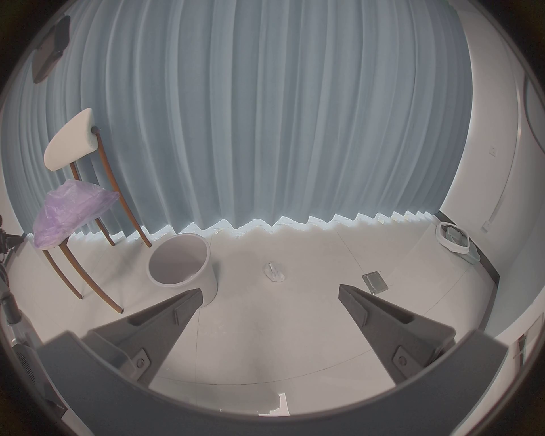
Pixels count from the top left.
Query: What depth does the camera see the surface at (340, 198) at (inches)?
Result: It's roughly 32.9 in from the lens.
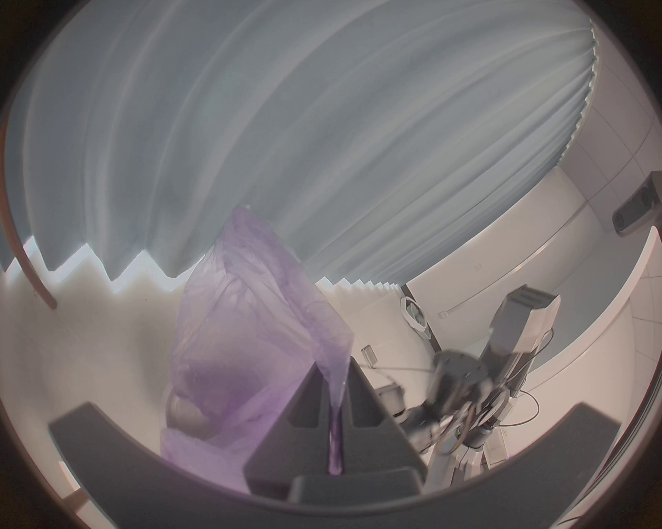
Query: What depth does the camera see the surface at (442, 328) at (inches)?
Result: It's roughly 70.5 in from the lens.
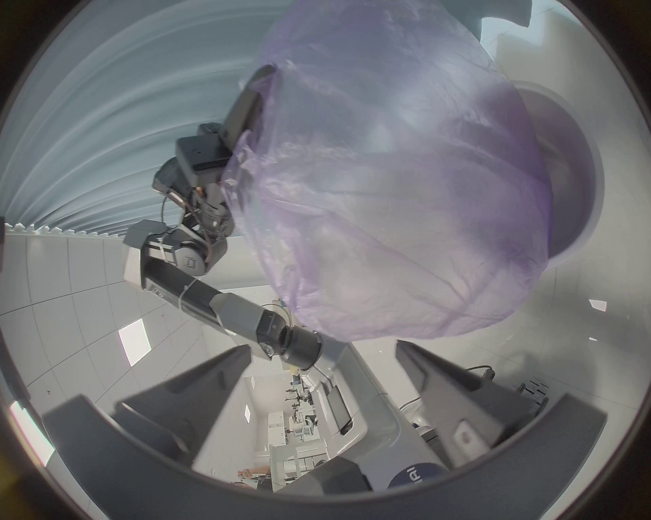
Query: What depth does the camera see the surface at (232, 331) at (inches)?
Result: It's roughly 11.2 in from the lens.
